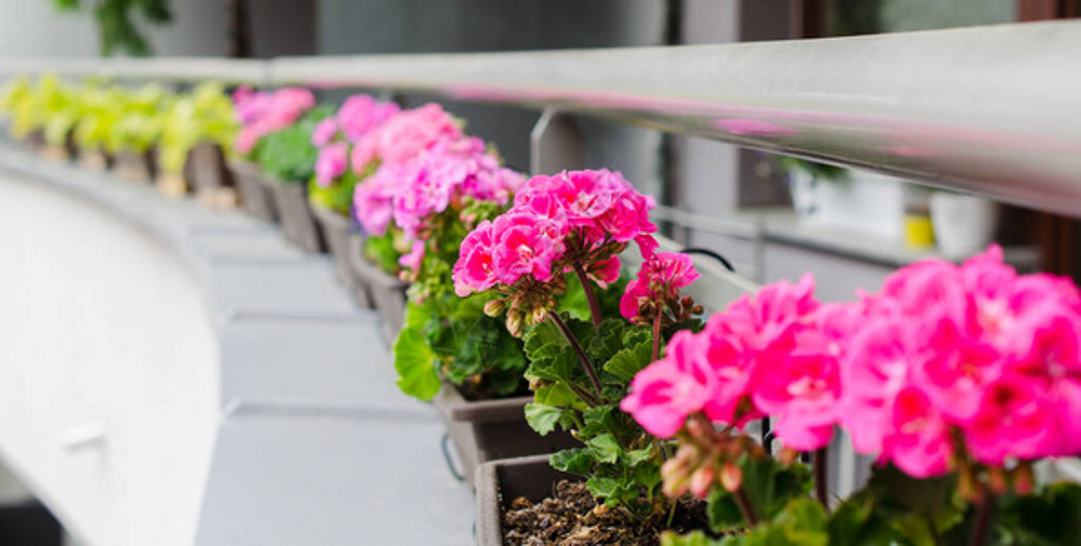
distance to the surface at [415, 379] minus distance to the pink flower cluster at [554, 230] (inches) = 11.5
distance to the potted plant at [454, 321] minus distance to the pink geranium flower at [672, 386] (inches) = 18.8
distance to the surface at [503, 353] minus distance to the surface at [921, 91] (inches) = 19.2
distance to the rectangular flower pot at [494, 430] minus distance to the surface at [929, 426] (inches) = 19.8
distance the surface at [415, 379] to the pink flower cluster at [554, 230] (inches) = 12.8
direct distance the pink geranium flower at [672, 386]–the potted plant at [454, 321] (inches) = 19.4
3D dist the surface at [503, 353] to the rectangular flower pot at [494, 430] (inches) = 2.5
